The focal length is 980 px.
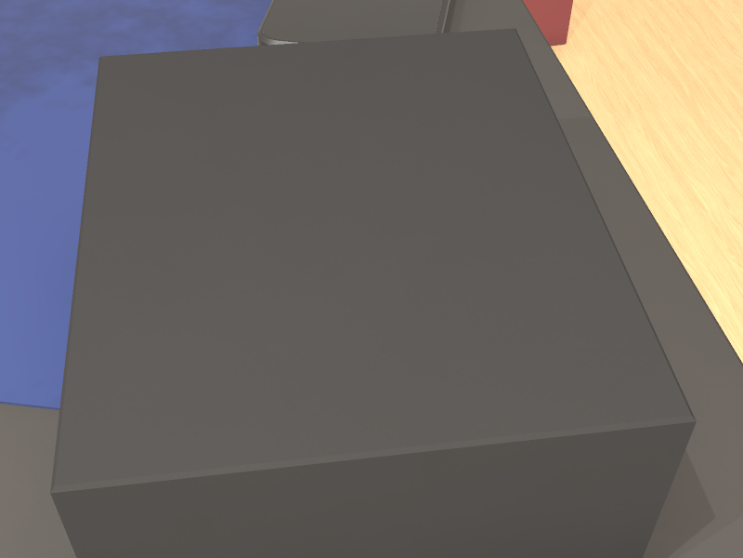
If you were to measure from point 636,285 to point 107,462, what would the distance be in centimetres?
17.2

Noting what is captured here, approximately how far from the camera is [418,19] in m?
0.371

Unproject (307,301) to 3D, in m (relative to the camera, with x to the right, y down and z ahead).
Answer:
(-0.013, 0.004, 0.192)

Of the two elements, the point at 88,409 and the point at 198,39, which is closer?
the point at 88,409

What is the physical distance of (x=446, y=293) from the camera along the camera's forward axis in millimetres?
194

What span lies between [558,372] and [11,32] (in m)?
0.287

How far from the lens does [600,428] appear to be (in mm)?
171

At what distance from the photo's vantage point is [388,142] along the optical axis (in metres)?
0.229

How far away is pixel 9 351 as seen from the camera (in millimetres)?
263

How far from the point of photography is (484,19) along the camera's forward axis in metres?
0.388

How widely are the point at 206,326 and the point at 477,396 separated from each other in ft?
0.176

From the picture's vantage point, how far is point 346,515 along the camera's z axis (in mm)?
179

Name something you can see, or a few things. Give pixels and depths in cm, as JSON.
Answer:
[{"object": "box", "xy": [353, 316], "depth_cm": 19.0}]

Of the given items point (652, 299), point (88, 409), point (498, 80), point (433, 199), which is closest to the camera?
point (88, 409)

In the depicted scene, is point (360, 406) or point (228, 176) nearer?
point (360, 406)

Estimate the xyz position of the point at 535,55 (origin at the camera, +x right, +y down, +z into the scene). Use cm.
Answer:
(6.2, -8.5, 37.0)

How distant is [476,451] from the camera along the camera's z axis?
17.0 cm
